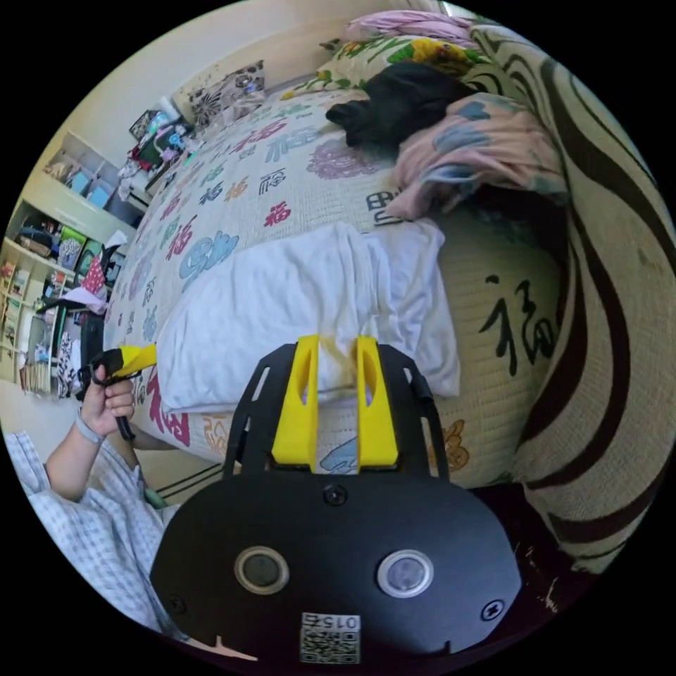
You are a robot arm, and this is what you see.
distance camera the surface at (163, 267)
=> Depth: 398 mm.
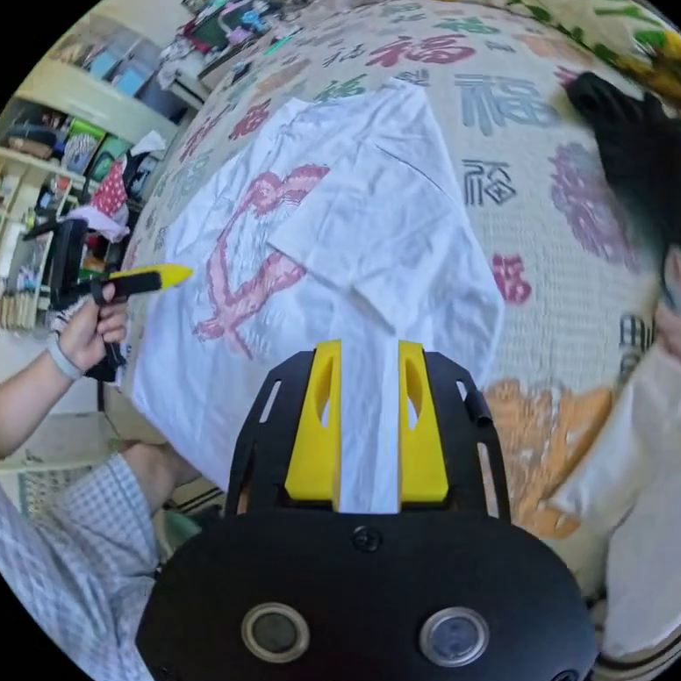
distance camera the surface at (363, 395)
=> Depth: 264 mm.
